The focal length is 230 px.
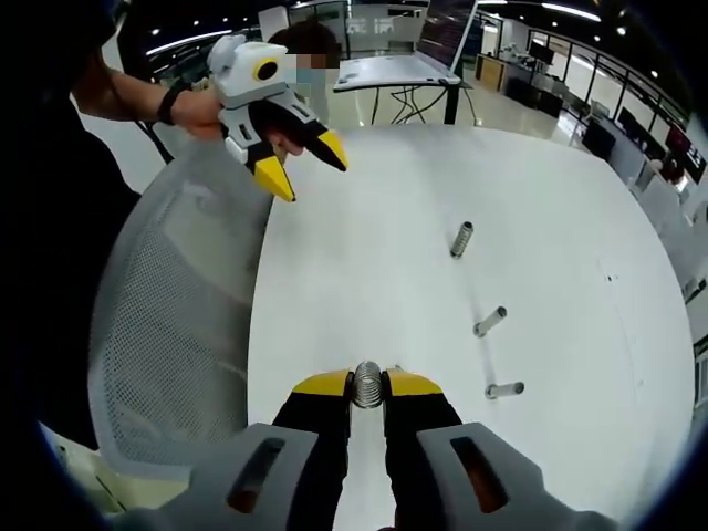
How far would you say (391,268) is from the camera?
288 millimetres

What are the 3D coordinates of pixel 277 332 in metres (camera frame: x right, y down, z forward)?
(-0.101, 0.072, 0.253)

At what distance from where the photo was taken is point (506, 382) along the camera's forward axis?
0.667ft

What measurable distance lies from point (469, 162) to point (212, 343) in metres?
0.543

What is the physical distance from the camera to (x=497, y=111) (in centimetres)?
232.7

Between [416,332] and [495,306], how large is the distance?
0.343 feet

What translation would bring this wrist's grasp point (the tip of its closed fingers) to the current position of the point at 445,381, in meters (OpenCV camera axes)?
(0.080, 0.053, 0.088)

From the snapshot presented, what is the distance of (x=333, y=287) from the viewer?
0.279 m

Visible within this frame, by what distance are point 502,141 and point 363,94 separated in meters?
2.982

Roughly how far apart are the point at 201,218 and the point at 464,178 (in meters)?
0.435

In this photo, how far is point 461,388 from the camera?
0.680 ft

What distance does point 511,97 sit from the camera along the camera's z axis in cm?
277.8

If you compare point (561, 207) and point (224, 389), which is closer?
point (224, 389)

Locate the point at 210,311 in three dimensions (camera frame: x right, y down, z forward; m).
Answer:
(-0.208, 0.056, 0.267)

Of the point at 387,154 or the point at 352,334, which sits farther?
the point at 387,154

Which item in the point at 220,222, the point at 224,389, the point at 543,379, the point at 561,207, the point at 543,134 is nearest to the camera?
the point at 543,379

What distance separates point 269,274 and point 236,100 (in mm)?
220

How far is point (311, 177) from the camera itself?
0.398 metres

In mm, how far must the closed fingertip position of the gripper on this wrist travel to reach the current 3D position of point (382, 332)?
122

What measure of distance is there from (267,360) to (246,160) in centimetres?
21.0

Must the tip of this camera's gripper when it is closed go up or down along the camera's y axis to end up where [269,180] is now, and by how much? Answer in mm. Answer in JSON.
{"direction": "up", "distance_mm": 140}

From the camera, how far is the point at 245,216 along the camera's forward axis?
33.8 centimetres

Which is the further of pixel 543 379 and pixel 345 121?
pixel 345 121

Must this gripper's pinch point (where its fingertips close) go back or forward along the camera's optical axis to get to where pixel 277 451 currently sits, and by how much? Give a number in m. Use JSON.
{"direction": "back", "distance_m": 0.075}

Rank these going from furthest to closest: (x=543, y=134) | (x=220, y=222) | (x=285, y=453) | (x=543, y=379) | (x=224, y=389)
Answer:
(x=543, y=134)
(x=220, y=222)
(x=224, y=389)
(x=543, y=379)
(x=285, y=453)

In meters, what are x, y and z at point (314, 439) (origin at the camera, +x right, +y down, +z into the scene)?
(-0.014, 0.049, 0.054)

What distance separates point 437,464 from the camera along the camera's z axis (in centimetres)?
4.2
